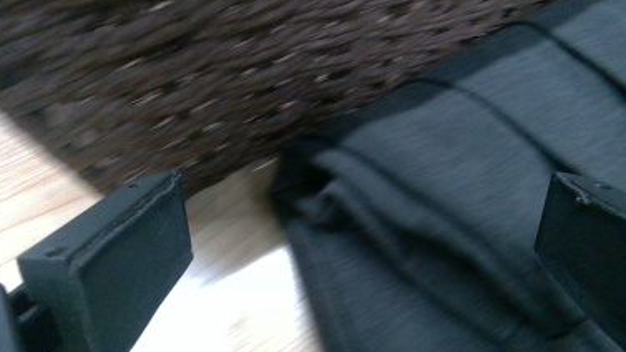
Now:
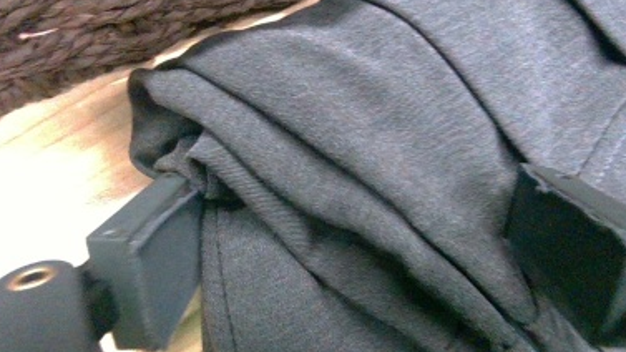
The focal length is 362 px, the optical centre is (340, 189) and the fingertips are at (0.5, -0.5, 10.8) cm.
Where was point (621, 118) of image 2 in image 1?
out of view
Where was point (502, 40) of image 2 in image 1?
[544, 100]
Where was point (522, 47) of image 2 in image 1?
[562, 104]
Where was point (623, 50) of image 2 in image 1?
out of view
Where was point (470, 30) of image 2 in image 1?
[515, 95]
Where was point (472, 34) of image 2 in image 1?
[517, 97]
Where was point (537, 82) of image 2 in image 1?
[581, 126]
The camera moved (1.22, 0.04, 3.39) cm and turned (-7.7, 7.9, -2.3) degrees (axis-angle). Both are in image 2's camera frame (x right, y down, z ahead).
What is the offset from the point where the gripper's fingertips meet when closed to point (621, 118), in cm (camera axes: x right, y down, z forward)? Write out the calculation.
Match in image 1: out of view, so can't triangulate
Estimated depth ≈ 12.5 cm
Right of the camera = (x − centre x) × depth / focal length = (621 − 340) × 12.5 / 362 = 9.7 cm
Down from the camera = (y − centre y) × depth / focal length = (118 − 189) × 12.5 / 362 = -2.5 cm
From the fingertips = (right, down, depth) − fingertips = (9.7, -2.5, 12.5) − (0.5, -0.5, 10.8) = (9.2, -2.0, 1.7) cm
Between the fingers? no
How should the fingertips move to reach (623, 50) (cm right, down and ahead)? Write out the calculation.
Match in image 1: out of view, so can't triangulate
Estimated depth ≈ 13.6 cm
Right of the camera ≈ 10.8 cm
Down from the camera ≈ -5.3 cm
From the fingertips = (right, down, depth) − fingertips = (10.8, -5.3, 13.6) − (0.5, -0.5, 10.8) = (10.3, -4.8, 2.8) cm
Between the fingers? no
